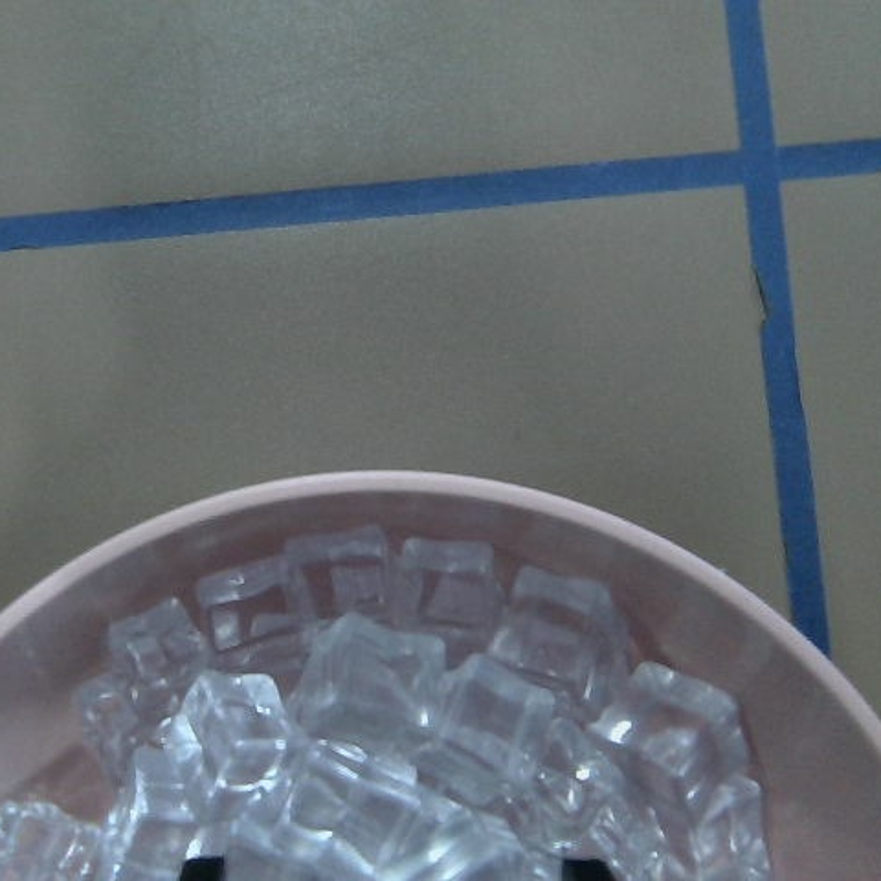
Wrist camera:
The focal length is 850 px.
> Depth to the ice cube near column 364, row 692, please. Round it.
Roughly 18 centimeters from the viewpoint.
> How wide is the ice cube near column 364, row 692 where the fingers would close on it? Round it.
About 3 centimeters.
